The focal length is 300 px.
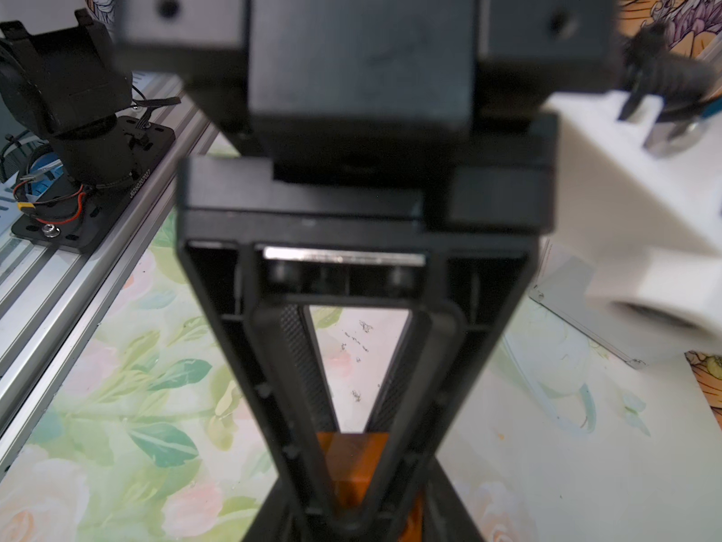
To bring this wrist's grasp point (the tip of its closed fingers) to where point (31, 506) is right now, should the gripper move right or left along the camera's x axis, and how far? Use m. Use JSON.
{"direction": "left", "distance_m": 0.229}

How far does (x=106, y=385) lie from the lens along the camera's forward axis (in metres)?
0.251

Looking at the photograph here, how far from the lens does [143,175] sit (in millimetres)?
349

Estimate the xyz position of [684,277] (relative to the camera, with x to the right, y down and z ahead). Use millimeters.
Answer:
(80, 1, 75)

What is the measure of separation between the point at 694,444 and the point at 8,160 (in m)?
0.816

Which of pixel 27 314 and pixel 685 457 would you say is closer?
pixel 27 314

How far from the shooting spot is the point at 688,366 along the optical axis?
1.395ft

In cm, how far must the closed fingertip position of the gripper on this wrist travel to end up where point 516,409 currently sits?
30.7

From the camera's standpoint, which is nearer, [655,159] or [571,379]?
[655,159]

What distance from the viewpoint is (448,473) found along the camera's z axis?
0.278 m

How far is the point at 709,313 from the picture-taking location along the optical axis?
73 millimetres

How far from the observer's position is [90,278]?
0.947 ft

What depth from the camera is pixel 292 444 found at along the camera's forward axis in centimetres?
6.6

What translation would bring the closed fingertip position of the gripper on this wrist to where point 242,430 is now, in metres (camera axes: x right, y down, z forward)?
(-0.102, 0.074, 0.162)

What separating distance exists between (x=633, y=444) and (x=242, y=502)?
0.427m

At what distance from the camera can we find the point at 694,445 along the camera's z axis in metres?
0.364

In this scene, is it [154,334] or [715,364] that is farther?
[715,364]

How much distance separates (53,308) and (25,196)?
11.9cm

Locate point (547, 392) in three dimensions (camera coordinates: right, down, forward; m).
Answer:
(0.221, 0.134, 0.354)

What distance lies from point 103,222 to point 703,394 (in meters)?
0.755

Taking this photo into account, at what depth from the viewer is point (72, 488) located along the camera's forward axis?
0.212 m

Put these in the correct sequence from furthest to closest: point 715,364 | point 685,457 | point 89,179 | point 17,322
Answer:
point 715,364, point 685,457, point 89,179, point 17,322

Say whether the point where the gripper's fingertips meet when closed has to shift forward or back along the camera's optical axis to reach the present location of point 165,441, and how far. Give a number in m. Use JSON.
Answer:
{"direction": "forward", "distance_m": 0.146}

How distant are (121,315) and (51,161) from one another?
0.163m

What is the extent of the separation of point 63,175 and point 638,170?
444 millimetres

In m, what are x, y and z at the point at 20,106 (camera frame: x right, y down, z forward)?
(-0.257, -0.116, 0.233)

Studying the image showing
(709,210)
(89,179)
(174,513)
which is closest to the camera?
(709,210)
